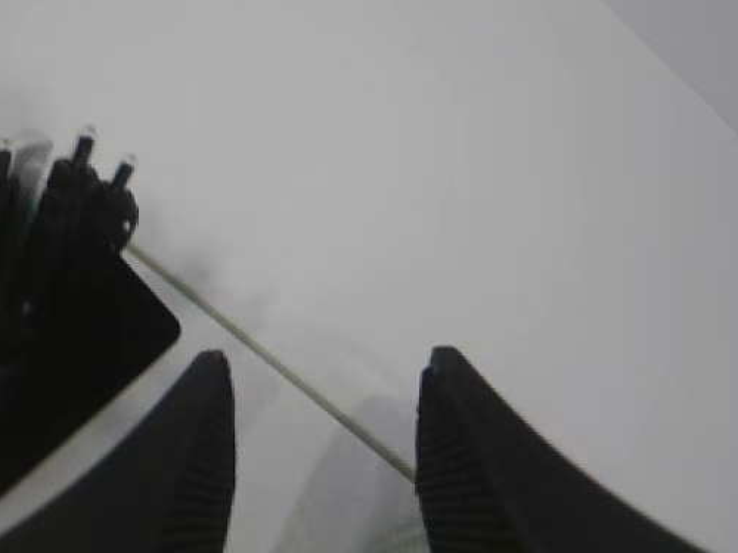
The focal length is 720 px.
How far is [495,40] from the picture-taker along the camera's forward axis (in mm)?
596

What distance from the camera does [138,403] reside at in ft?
1.01

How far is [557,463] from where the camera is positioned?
3.41 inches

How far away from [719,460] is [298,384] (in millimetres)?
332

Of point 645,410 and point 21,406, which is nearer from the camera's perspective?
point 21,406

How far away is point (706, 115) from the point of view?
75.8cm

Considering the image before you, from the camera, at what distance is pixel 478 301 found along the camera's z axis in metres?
0.46

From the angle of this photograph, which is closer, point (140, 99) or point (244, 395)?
point (244, 395)

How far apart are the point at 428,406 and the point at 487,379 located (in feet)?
1.08

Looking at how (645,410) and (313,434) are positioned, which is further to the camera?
(645,410)

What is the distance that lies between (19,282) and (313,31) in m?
0.32

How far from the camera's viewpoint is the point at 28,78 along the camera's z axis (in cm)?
33.9

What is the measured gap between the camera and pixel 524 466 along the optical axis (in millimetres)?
85

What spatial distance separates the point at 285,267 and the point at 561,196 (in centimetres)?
26.1

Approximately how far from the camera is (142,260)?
13.24 inches

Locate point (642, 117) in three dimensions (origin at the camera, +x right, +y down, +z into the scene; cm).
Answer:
(25.3, -14.8, 68.0)

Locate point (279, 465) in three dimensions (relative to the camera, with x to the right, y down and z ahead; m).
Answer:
(-0.041, 0.085, 0.336)
